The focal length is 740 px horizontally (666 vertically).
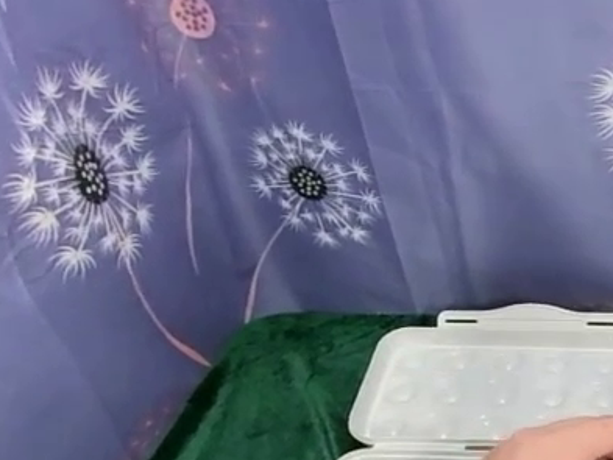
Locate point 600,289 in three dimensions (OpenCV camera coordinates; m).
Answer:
(0.289, 0.062, 0.708)

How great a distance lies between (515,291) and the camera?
0.75 metres

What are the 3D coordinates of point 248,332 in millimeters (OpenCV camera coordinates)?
(-63, 127, 865)

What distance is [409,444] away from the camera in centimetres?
61.9

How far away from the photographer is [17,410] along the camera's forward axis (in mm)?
554

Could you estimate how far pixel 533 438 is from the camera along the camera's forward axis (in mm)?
374

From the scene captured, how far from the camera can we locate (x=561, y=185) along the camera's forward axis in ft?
2.13

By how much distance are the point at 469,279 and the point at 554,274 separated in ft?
0.30

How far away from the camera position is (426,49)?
60.9 centimetres

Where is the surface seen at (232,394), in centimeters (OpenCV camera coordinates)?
(-7.5, 18.6, 79.0)

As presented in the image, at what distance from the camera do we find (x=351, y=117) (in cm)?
68.5

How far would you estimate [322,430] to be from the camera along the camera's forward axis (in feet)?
2.30

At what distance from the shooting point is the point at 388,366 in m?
0.71
